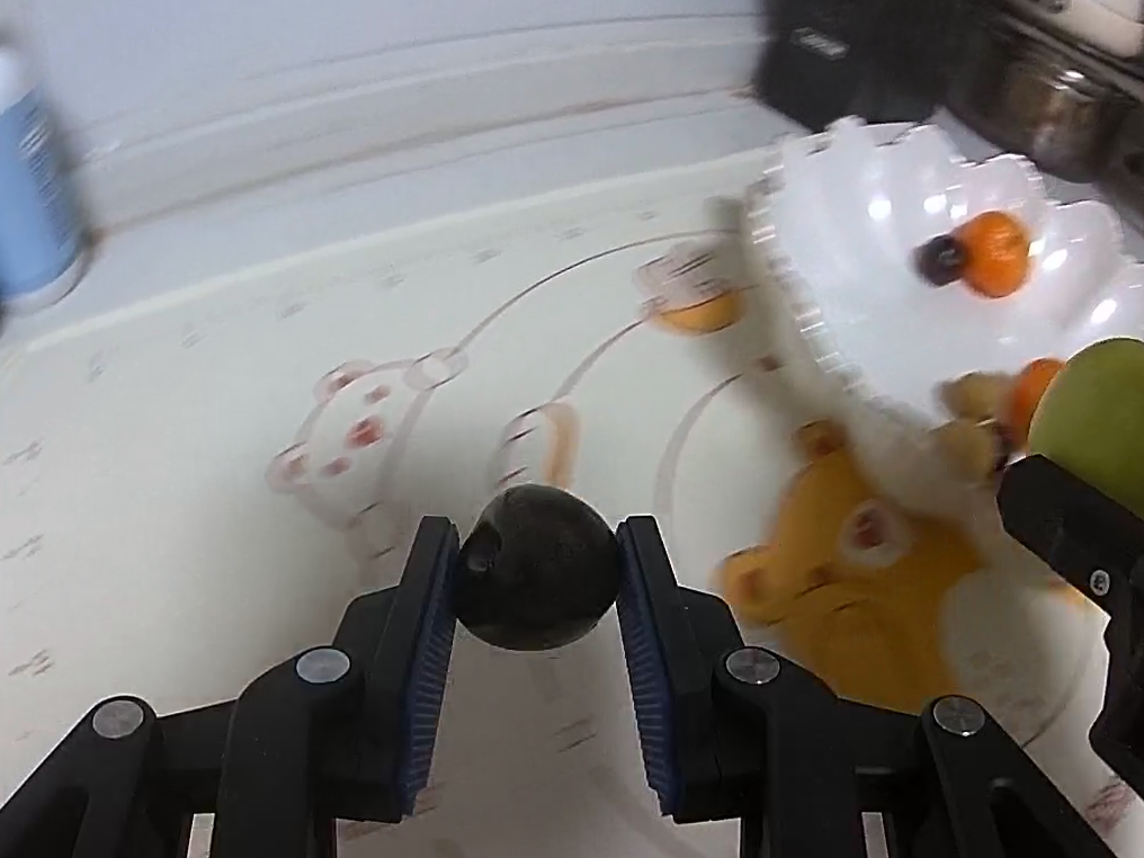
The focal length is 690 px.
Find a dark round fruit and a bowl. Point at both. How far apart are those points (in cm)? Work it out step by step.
Dark round fruit: pixel (539, 582), depth ~ 10.8 cm
Bowl: pixel (860, 194), depth ~ 33.6 cm
Difference across the image ~ 21.5 cm
Depth difference = 33.6 - 10.8 = 22.8 cm
Distance = sqrt(difference across the image**2 + depth difference**2) = sqrt(21.5**2 + 22.8**2) = 31.3 cm
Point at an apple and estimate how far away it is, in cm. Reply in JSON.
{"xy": [1122, 436], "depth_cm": 10.0}
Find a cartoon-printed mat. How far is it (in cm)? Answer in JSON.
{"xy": [207, 498], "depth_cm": 23.1}
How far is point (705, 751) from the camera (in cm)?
6.7
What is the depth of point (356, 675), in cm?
7.5
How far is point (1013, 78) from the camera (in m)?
0.482
